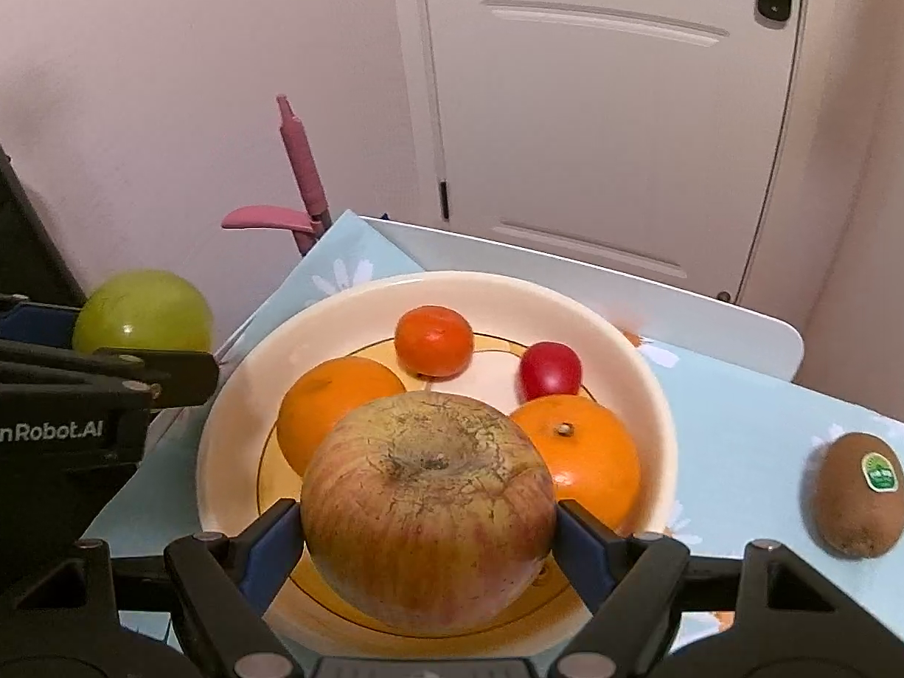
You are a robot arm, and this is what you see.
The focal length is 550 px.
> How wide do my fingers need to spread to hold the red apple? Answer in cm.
I'd say 6.0 centimetres.
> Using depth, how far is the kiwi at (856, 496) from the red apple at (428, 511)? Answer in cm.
It's about 19.6 centimetres.
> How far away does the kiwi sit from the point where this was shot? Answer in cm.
17.7 centimetres from the camera.
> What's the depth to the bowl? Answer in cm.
Roughly 24.8 centimetres from the viewpoint.
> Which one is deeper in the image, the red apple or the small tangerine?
It's the small tangerine.
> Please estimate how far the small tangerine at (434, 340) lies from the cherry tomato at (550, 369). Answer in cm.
Roughly 5.6 centimetres in a straight line.
